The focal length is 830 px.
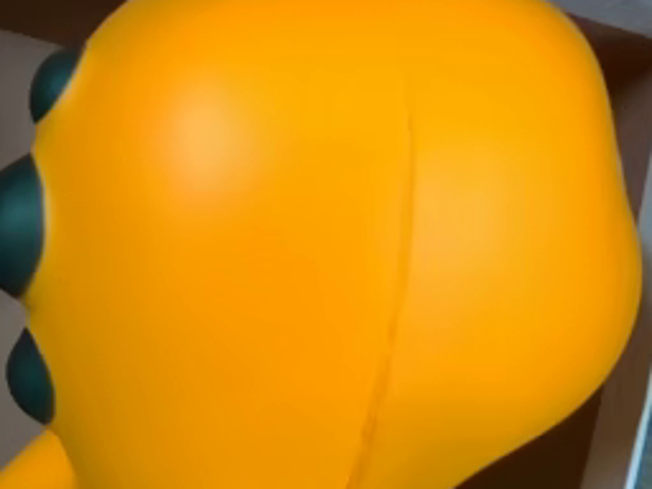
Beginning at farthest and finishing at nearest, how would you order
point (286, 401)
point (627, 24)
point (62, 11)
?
point (62, 11), point (627, 24), point (286, 401)

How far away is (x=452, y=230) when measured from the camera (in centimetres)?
7.4

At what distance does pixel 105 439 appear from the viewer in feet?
0.243

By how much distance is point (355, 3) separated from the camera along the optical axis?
8.1 cm

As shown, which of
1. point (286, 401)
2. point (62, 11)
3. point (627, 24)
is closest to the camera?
point (286, 401)

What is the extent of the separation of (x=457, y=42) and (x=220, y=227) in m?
0.029

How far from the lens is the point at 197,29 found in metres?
0.079

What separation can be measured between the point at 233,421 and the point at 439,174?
0.028 metres

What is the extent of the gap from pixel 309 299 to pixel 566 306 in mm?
26

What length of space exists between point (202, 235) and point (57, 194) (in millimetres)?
17

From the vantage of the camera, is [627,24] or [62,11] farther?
[62,11]

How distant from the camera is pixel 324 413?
0.069 meters

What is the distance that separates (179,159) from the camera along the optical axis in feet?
0.241

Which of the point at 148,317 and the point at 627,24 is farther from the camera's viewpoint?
the point at 627,24

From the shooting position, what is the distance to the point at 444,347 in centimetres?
7.3

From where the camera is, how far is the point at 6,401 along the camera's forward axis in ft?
0.644

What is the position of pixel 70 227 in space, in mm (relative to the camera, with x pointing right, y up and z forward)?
(-24, 2, 76)

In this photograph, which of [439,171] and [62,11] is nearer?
[439,171]

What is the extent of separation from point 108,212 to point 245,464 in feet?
0.085

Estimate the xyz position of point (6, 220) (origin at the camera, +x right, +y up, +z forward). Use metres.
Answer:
(-0.031, 0.002, 0.080)

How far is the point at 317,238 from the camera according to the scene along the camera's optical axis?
0.071 metres

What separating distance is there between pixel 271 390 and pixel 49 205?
2.9cm

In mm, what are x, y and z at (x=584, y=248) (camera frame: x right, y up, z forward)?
(25, -1, 81)
